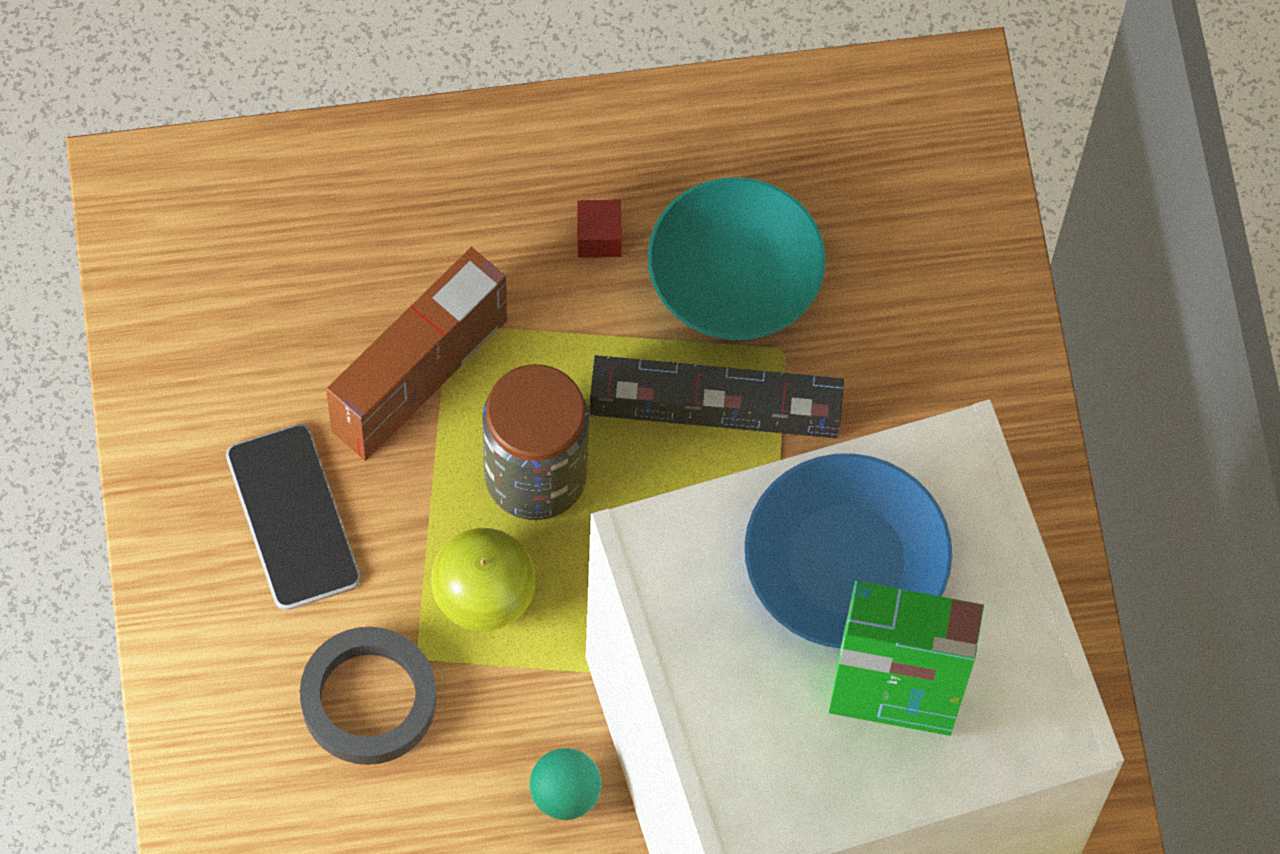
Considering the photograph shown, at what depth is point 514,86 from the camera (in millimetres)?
3493

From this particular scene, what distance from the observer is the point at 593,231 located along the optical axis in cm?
340.6

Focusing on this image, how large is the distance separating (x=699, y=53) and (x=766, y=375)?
1229 mm

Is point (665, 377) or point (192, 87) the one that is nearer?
point (665, 377)

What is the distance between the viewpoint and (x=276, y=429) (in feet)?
11.070

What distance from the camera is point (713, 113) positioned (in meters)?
3.489

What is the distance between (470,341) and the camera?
11.058ft

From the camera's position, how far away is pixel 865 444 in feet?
9.920

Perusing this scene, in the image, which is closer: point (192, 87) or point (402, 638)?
point (402, 638)

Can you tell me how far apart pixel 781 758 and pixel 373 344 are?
1.868 ft

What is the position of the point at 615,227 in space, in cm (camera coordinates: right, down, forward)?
(-2.0, -16.5, 340.8)

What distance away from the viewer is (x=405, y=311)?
10.867 ft

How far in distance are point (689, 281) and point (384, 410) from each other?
292mm

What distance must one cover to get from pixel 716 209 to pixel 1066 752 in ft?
2.268

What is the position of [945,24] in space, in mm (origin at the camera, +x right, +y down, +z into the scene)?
(337, -444, 4547)

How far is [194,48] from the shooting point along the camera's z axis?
451.4 cm

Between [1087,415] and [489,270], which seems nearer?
[489,270]

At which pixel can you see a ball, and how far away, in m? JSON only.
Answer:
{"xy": [565, 784], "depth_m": 3.212}
